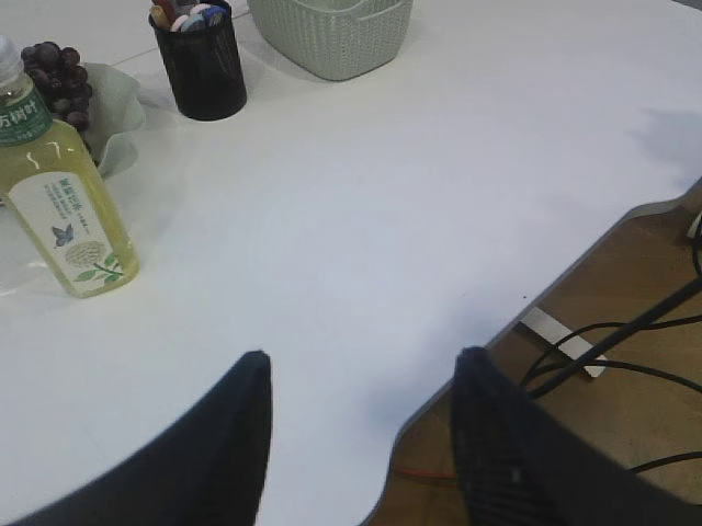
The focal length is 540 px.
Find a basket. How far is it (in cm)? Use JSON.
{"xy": [340, 38], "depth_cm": 60.4}
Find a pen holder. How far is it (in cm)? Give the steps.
Location: (201, 59)
Opposite edges: (167, 72), (237, 54)
Apparent size = sqrt((237 - 167)^2 + (72 - 54)^2) = 72 px
Real size ≈ 7.6 cm
Distance from the camera = focal length * real size / apparent size = 540 * 7.6 / 72 = 57.0 cm
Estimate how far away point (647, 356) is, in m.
1.26
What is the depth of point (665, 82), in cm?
63.9
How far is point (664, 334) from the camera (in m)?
1.30
